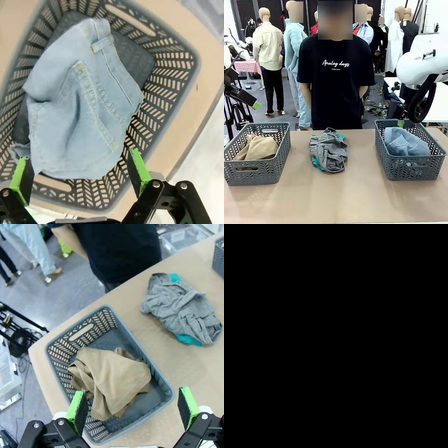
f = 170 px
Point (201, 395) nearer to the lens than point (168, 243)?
Yes
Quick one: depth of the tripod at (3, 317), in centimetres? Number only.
105.6
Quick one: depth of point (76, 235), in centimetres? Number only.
59.4
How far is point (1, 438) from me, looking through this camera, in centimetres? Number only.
131.9
